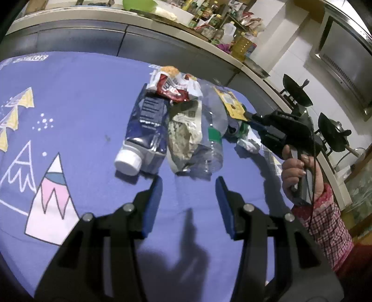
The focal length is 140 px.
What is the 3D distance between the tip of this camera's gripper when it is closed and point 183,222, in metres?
0.06

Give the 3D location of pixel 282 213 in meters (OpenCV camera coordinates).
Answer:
(0.220, 0.154, 0.257)

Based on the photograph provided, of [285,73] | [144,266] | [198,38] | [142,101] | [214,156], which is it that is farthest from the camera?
[285,73]

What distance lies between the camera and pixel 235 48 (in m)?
0.94

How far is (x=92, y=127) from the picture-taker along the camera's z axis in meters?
0.16

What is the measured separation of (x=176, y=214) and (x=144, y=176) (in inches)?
2.32

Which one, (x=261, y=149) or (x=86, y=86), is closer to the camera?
(x=86, y=86)

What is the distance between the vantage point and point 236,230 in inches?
2.54

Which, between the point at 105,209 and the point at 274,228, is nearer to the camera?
the point at 274,228

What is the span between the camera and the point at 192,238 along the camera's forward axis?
14.6 cm

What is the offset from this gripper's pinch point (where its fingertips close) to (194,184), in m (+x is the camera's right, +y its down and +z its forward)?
(0.009, 0.016, 0.064)

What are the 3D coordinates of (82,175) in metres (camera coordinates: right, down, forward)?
(-0.116, 0.030, 0.123)

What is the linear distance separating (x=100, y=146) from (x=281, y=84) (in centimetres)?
144.8

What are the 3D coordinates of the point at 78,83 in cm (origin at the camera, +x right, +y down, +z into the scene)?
(-20.2, -11.9, 18.6)

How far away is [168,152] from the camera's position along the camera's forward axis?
0.20m

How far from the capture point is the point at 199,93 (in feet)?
0.67

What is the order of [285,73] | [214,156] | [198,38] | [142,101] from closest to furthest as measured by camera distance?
[142,101] < [214,156] < [198,38] < [285,73]

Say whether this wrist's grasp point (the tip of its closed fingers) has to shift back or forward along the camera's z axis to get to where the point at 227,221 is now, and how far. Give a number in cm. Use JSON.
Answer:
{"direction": "back", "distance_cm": 5.0}

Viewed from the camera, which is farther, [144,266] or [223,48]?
[223,48]

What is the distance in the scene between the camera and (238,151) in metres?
0.30

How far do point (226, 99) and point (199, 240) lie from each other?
0.819 feet

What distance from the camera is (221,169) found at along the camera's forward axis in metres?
0.24

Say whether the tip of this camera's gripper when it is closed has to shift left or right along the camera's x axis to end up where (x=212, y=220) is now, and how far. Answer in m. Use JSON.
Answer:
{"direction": "right", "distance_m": 0.032}

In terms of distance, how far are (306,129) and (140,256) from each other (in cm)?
31.1

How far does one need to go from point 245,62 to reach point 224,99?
87.8 centimetres

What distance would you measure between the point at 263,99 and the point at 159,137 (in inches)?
32.43

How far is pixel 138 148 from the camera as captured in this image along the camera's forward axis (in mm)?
132
